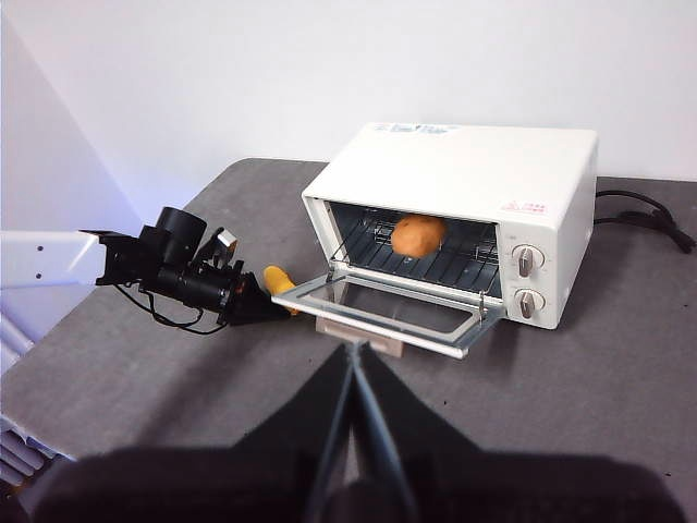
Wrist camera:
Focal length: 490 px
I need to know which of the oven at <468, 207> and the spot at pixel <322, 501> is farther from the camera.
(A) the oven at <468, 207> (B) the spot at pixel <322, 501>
(A) the oven at <468, 207>
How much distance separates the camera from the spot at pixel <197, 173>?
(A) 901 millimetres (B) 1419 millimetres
(B) 1419 millimetres
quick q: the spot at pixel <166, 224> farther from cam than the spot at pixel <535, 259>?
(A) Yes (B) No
(A) Yes
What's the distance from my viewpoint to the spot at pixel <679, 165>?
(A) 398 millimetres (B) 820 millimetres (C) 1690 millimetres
(B) 820 millimetres
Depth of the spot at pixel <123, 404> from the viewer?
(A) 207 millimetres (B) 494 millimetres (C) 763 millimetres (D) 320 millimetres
(C) 763 millimetres
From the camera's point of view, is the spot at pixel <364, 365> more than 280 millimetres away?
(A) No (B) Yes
(A) No
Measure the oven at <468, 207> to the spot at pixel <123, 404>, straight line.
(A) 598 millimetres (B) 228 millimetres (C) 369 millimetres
(A) 598 millimetres
